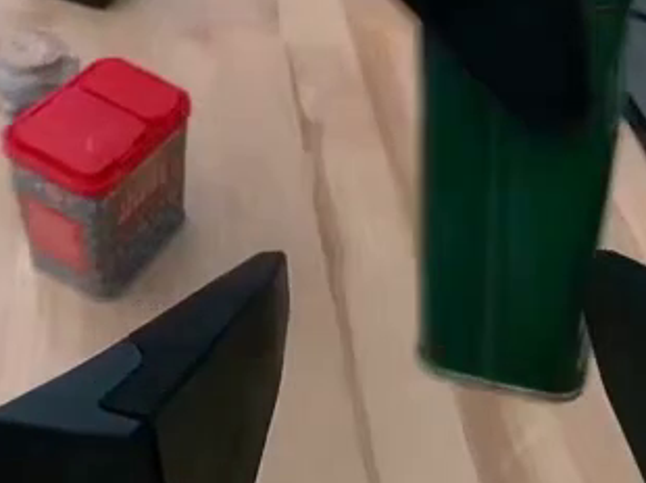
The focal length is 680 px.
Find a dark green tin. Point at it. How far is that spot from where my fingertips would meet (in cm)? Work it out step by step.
Where the fingertips would meet: pixel (430, 291), depth ≈ 11.0 cm
Dark green tin: pixel (515, 178), depth ≈ 10.7 cm
Forward = object depth - fingertip depth = 10.7 - 11.0 = -0.3 cm
Right of the fingertips ≈ 1.3 cm
Down from the fingertips ≈ -1.8 cm
Distance = sqrt(forward^2 + right^2 + down^2) = sqrt((-0.3)^2 + 1.3^2 + (-1.8)^2) = 2.2 cm
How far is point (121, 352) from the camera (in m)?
0.070
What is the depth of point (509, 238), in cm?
11.0
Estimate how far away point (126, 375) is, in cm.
6.5
